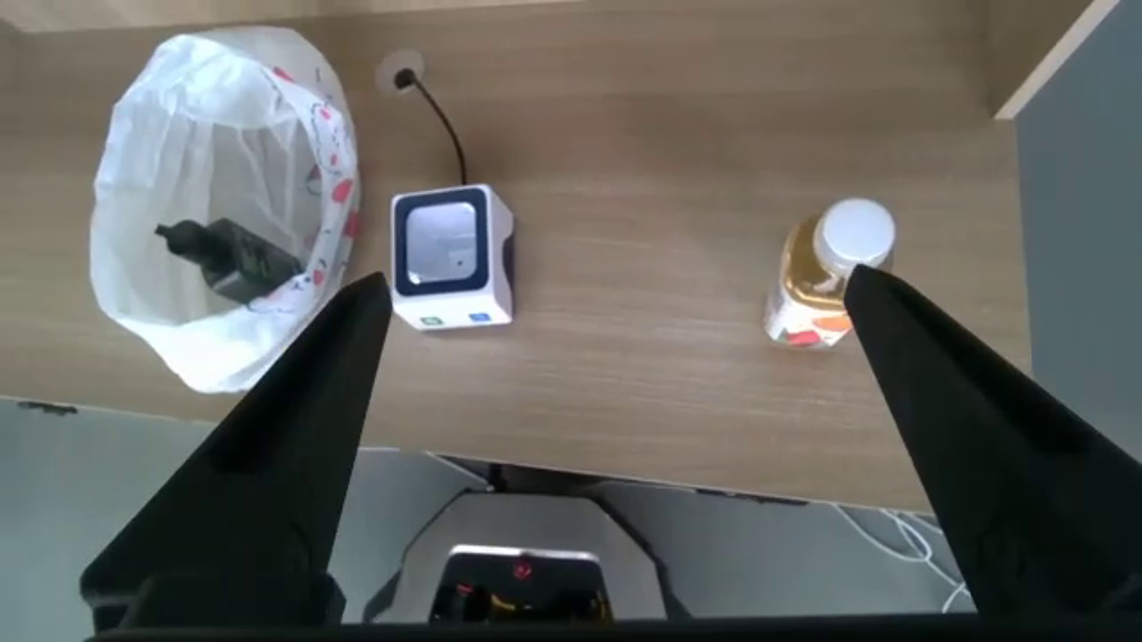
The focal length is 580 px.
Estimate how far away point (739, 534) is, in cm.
112.6
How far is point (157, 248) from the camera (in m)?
0.572
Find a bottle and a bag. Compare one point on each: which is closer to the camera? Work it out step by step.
Bottle: pixel (247, 266), depth ≈ 49.7 cm
Bag: pixel (232, 150), depth ≈ 63.0 cm
Compare the depths: 49.7 < 63.0
Answer: bottle
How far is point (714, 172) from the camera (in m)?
0.535
